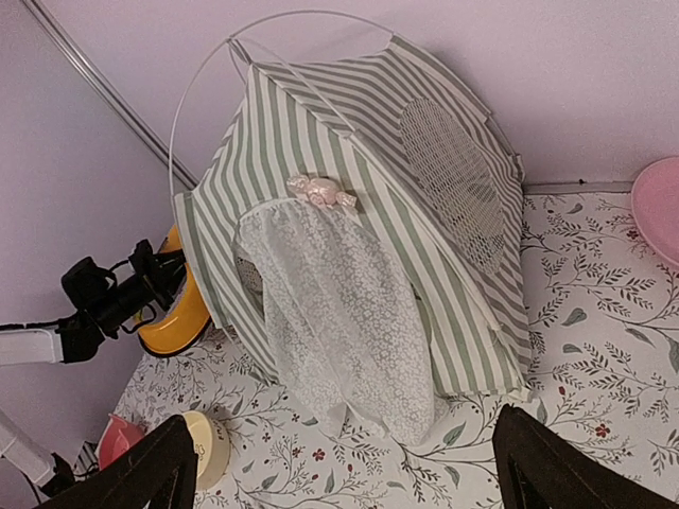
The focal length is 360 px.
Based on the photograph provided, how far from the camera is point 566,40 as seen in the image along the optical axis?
319 millimetres

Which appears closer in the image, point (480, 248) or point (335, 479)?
point (480, 248)

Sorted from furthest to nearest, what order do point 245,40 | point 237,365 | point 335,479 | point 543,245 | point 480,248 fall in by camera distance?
point 237,365 → point 245,40 → point 543,245 → point 335,479 → point 480,248

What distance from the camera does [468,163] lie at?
1.229 ft

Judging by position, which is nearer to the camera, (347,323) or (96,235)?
(347,323)

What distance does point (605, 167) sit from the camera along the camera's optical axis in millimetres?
424

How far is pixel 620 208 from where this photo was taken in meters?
0.39

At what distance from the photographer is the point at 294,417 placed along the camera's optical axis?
1.501 ft

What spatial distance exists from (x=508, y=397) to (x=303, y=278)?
9.79 inches

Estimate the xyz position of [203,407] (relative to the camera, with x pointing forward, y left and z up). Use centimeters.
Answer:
(55.1, 23.7, -26.5)

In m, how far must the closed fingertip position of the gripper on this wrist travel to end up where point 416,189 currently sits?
0.21

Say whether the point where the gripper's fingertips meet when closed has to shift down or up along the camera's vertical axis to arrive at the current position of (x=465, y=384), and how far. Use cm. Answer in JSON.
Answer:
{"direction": "down", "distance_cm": 7.8}

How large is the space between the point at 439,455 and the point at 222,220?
33.3cm

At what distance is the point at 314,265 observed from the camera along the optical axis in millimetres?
311

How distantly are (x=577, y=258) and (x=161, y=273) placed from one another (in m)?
0.62

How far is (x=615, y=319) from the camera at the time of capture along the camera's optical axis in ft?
1.04

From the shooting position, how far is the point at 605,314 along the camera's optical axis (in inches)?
12.93

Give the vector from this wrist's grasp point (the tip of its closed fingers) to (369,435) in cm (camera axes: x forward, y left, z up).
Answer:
(29.8, -3.2, -16.4)

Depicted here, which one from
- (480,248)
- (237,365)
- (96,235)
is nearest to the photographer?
(480,248)

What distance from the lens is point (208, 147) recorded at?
78.4 cm

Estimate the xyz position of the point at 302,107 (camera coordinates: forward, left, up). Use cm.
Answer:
(26.6, 3.0, 11.3)

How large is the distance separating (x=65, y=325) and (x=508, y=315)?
622mm

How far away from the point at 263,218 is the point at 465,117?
27.4 centimetres

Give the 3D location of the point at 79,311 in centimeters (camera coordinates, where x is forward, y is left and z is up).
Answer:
(46.6, 41.7, -9.3)

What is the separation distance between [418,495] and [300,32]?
609mm

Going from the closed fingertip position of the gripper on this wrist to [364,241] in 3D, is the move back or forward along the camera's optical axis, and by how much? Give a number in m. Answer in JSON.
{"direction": "forward", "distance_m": 0.195}

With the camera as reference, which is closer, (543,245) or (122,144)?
(543,245)
